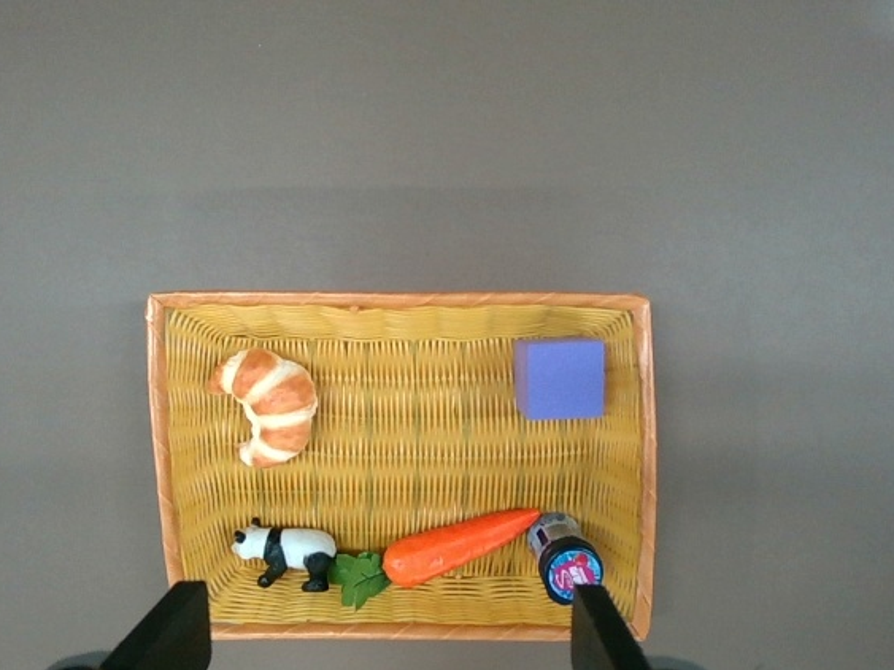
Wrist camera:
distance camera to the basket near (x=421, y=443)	54.8cm
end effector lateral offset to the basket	right by 0.3cm
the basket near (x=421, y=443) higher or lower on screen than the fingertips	higher
